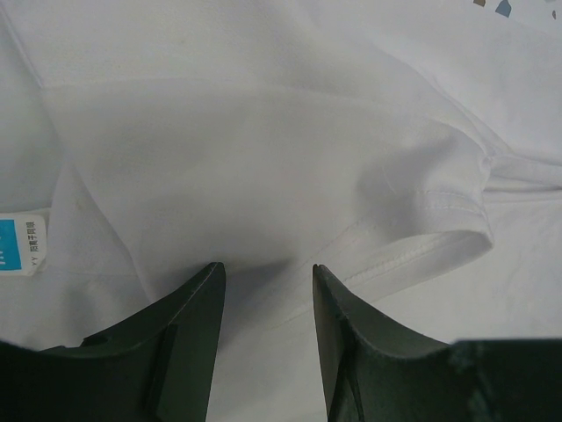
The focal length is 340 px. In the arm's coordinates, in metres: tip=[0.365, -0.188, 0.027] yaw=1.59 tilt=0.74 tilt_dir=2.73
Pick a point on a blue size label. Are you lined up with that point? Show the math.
Blue size label: at (10, 259)
Where the gripper would land if lowered straight down: (259, 262)
Error right in the picture ~ -0.094 m
Error up in the picture ~ 0.011 m
Picture right, in the arm's axes = (cos(yaw), sin(yaw)) = (cos(1.59), sin(1.59)) = (-0.019, 1.000)
Picture up, in the arm's axes = (-sin(yaw), cos(yaw)) = (-1.000, -0.019)
Move = error right * picture right + error up * picture up = -0.094 * (-0.019, 1.000) + 0.011 * (-1.000, -0.019) = (-0.009, -0.094) m
New position = tip + move = (0.365, -0.188) + (-0.009, -0.094) = (0.356, -0.282) m
Distance to move = sqrt((-0.009)**2 + (-0.094)**2) = 0.094 m
Lined up (within 0.02 m)? 0.094 >= 0.02, so no
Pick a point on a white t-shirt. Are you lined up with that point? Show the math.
White t-shirt: at (272, 140)
Where the gripper would land if lowered straight down: (259, 262)
Error right in the picture ~ 0.006 m
Error up in the picture ~ 0.055 m
Picture right, in the arm's axes = (cos(yaw), sin(yaw)) = (cos(1.59), sin(1.59)) = (-0.019, 1.000)
Picture up, in the arm's axes = (-sin(yaw), cos(yaw)) = (-1.000, -0.019)
Move = error right * picture right + error up * picture up = 0.006 * (-0.019, 1.000) + 0.055 * (-1.000, -0.019) = (-0.055, 0.005) m
New position = tip + move = (0.365, -0.188) + (-0.055, 0.005) = (0.310, -0.183) m
Distance to move = sqrt((-0.055)**2 + 0.005**2) = 0.055 m
Lined up (within 0.02 m)? 0.055 >= 0.02, so no
